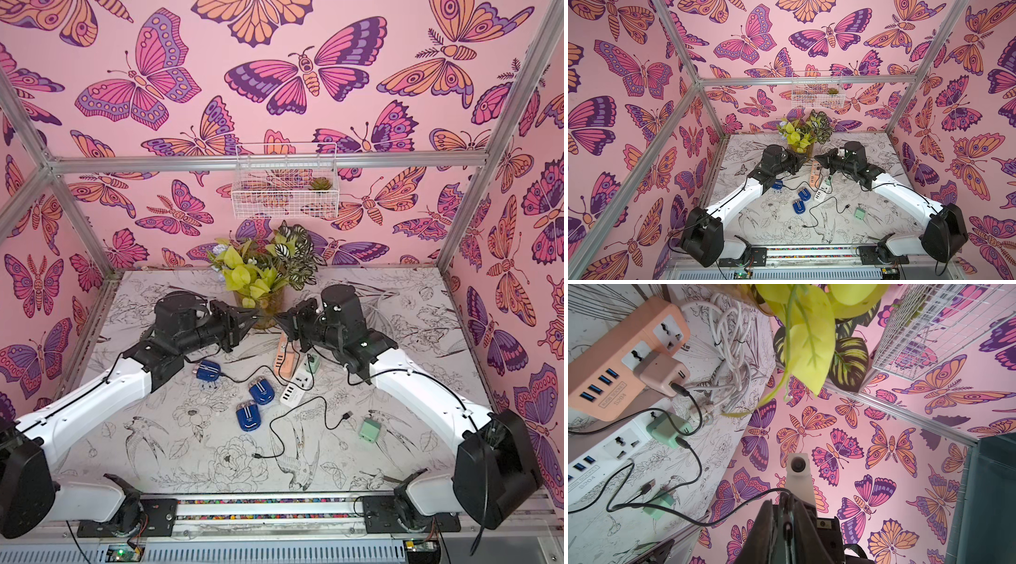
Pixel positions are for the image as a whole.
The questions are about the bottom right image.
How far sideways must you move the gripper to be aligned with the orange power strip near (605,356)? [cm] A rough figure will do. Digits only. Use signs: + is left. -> +19
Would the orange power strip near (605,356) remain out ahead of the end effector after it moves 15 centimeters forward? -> No
